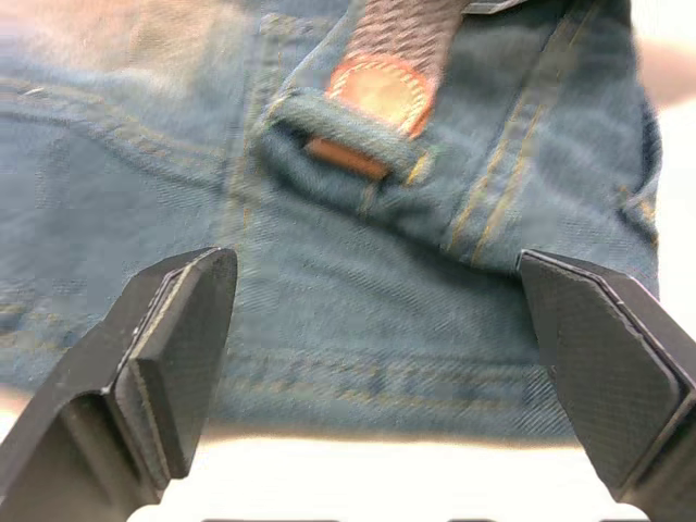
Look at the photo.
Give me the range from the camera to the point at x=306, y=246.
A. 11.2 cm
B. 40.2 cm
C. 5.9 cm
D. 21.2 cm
A
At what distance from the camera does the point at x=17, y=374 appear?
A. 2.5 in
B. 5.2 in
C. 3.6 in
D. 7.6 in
C
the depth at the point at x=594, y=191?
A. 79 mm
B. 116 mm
B
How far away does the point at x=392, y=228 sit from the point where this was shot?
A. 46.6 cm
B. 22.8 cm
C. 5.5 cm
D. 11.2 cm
D
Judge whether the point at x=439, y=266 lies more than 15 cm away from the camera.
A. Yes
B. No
B
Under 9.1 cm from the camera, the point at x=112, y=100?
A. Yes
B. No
B
